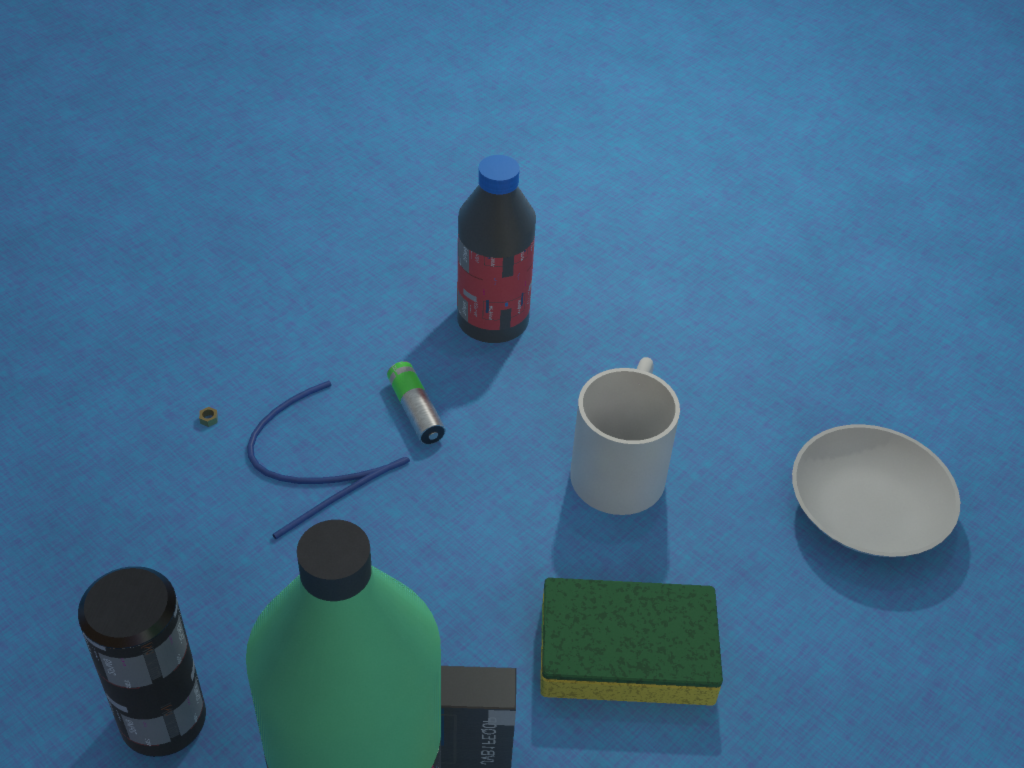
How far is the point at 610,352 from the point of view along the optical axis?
1054mm

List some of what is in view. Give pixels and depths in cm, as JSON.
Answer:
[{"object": "bowl", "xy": [876, 490], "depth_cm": 96.4}]

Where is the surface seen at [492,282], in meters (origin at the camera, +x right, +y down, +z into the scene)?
(-0.015, -0.078, 1.007)

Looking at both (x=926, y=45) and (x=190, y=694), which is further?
(x=926, y=45)

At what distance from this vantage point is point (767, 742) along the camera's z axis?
32.63 inches

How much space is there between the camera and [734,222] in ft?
3.835

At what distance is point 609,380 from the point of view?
0.936 metres

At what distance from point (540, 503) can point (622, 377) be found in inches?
4.27

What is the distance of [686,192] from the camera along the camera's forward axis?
119.5cm

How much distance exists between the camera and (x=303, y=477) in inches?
37.45

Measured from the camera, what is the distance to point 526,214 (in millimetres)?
983

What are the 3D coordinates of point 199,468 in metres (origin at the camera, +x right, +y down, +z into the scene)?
(-0.228, 0.062, 0.959)

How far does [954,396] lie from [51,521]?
686 mm

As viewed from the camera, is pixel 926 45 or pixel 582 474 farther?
pixel 926 45

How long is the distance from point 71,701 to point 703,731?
0.399m

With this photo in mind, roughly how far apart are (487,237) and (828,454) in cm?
29.9

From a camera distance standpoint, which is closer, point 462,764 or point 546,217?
point 462,764

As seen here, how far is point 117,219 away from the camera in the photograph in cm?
113.9
